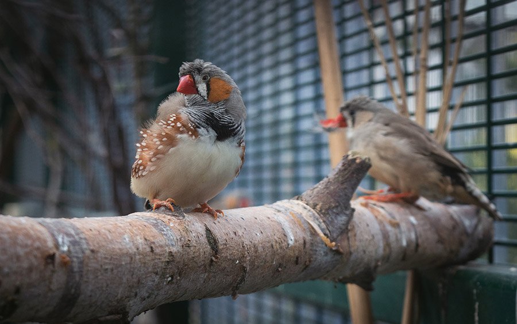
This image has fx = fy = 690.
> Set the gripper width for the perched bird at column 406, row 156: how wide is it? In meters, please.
Approximately 0.046 m
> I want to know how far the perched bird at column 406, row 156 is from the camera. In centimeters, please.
Approximately 37.0 cm
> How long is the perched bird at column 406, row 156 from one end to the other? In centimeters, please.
Approximately 10.3 cm
